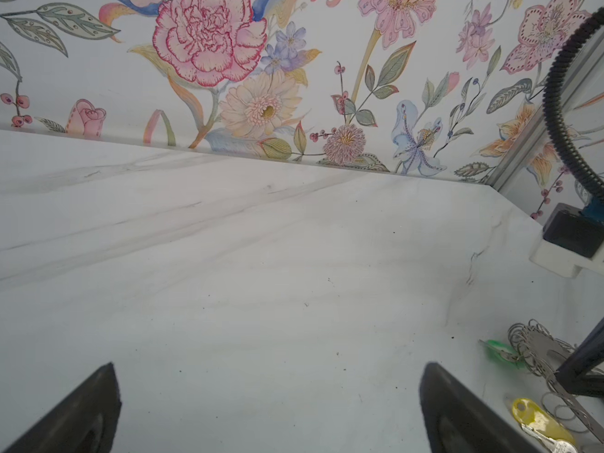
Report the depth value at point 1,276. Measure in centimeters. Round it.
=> 23 cm
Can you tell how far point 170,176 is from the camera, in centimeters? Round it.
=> 40 cm
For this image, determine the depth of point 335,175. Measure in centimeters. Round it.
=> 57 cm
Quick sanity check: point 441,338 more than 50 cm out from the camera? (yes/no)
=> No
